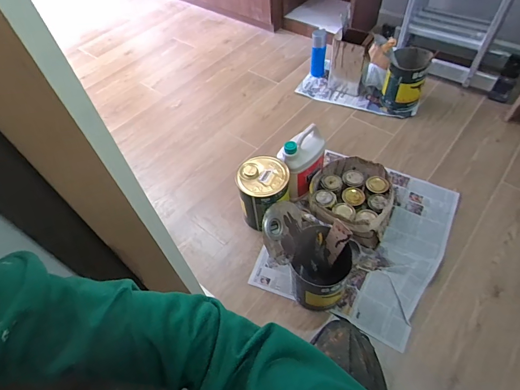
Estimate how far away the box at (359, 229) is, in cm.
109.6
